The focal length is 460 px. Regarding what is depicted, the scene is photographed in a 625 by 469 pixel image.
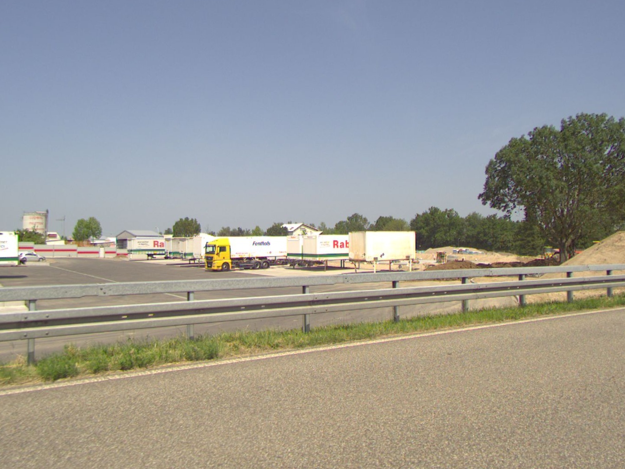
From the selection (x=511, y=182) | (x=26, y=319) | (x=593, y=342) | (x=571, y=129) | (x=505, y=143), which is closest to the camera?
(x=593, y=342)

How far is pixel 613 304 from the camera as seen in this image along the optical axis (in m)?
11.1

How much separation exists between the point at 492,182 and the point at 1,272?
45.9m

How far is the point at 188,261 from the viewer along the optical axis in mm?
63674

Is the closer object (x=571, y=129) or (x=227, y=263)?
(x=571, y=129)

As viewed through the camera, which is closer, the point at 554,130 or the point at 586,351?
the point at 586,351

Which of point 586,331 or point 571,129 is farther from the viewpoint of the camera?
point 571,129

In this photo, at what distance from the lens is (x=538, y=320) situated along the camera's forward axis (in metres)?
8.67

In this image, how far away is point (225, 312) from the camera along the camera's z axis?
6.32m

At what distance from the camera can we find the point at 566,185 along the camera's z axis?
4087 cm

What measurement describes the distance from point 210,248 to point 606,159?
125ft

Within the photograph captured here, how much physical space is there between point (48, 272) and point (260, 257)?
942 inches

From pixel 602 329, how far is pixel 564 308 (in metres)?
2.19

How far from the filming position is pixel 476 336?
719cm

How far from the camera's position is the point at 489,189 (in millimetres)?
40259

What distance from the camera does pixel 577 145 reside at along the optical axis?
115 feet

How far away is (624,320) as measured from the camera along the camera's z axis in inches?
351

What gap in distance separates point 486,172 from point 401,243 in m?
11.8

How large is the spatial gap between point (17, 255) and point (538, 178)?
46795 mm

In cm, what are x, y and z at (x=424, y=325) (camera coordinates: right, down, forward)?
(184, 144, 787)

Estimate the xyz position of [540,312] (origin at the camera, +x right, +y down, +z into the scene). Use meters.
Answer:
(4.39, 1.47, 9.44)

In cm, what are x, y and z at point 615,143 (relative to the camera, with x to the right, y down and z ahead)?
(2199, -636, 3589)

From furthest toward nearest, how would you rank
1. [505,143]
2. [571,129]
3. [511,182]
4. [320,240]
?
1. [320,240]
2. [511,182]
3. [505,143]
4. [571,129]
